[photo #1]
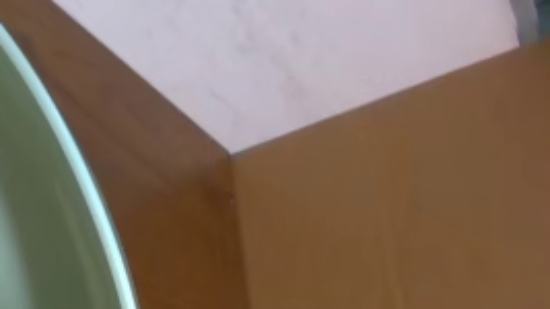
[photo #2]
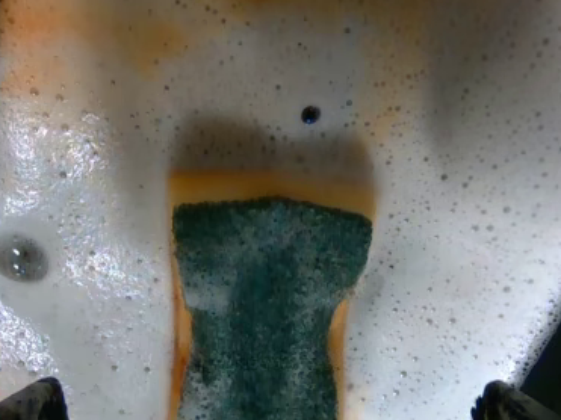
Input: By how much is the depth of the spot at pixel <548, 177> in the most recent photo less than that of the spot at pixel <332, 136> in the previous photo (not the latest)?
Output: 70 centimeters
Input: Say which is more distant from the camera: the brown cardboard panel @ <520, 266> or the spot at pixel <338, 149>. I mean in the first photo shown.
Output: The spot at pixel <338, 149>
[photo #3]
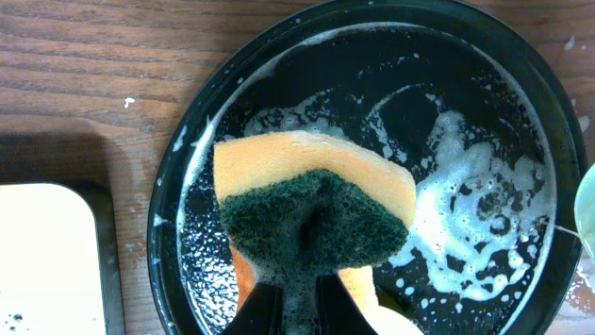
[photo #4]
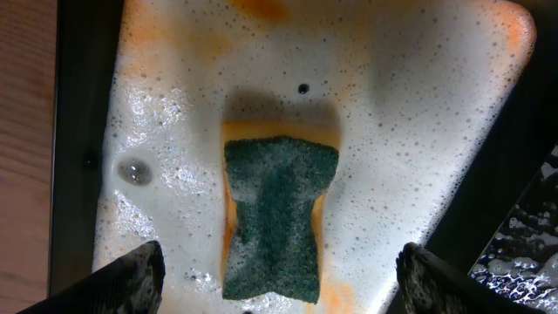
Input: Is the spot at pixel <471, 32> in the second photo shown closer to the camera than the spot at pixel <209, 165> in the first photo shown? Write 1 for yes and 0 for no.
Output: 1
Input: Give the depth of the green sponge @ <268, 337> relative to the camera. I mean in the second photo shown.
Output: Approx. 13 centimeters
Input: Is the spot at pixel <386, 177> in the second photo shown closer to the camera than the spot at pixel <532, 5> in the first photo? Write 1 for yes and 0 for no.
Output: 1
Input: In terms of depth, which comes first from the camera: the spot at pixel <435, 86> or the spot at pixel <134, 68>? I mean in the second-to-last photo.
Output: The spot at pixel <134, 68>
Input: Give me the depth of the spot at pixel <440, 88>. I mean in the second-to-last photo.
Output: Approx. 24 centimeters
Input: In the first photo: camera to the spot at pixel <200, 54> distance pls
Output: Approx. 72 centimeters
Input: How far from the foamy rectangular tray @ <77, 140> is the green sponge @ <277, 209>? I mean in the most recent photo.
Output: Approx. 11 centimeters
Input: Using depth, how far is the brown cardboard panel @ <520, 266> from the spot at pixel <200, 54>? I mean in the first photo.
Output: Approx. 38 centimeters
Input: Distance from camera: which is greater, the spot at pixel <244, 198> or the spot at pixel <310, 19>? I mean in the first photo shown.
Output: The spot at pixel <244, 198>
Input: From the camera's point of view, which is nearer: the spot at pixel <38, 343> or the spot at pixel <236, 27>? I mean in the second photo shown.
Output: The spot at pixel <236, 27>
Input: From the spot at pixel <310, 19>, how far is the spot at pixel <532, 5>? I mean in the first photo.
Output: Approx. 23 centimeters
